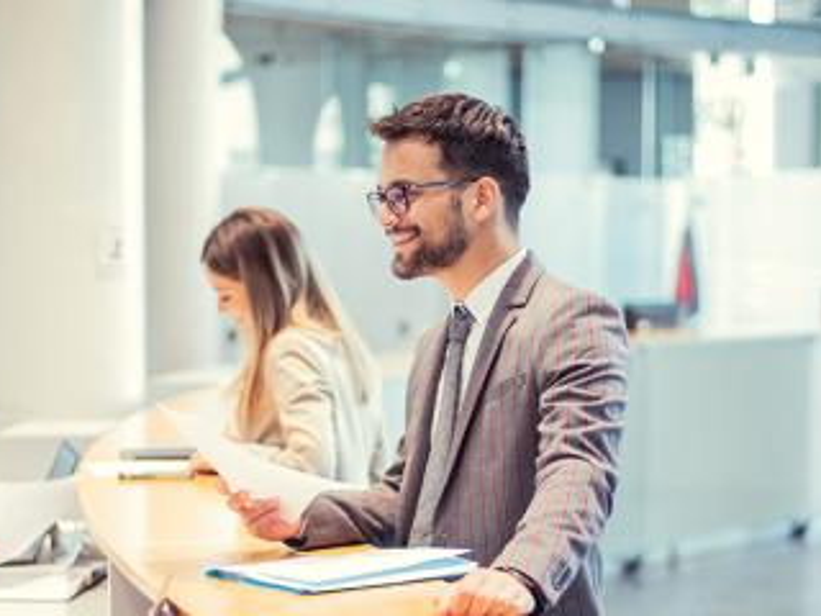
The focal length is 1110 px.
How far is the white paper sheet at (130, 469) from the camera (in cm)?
269.3
